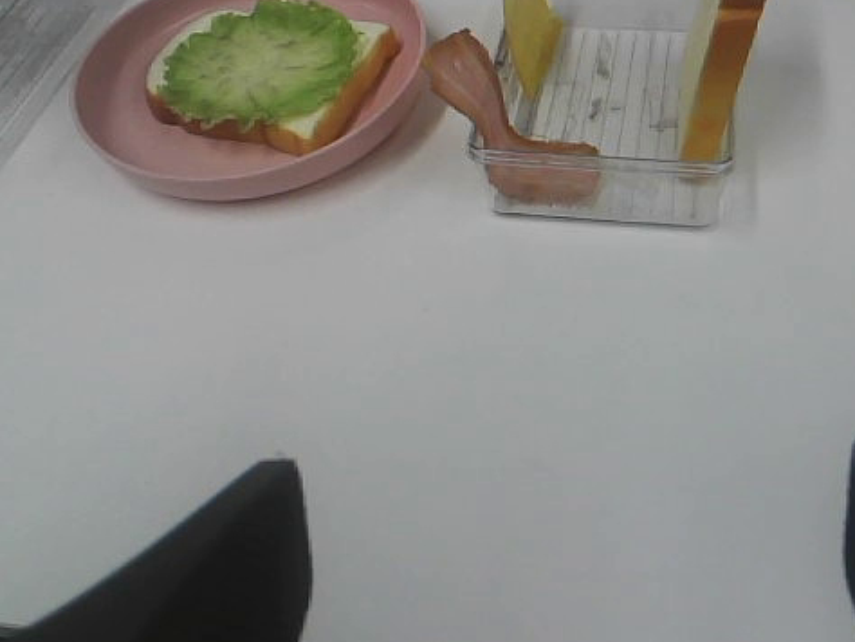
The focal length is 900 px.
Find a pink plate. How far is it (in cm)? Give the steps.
Position in the image: (175, 163)
Endpoints: (78, 124), (424, 37)
Apparent size = sqrt((424 - 78)**2 + (124 - 37)**2) = 357 px
Real size ~ 19.9 cm
Distance = focal length * real size / apparent size = 900 * 19.9 / 357 = 50.2 cm
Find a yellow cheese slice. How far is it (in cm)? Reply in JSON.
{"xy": [533, 24], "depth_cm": 53.8}
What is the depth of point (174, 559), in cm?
9.2
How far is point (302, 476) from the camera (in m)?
0.387
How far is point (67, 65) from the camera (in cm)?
58.1
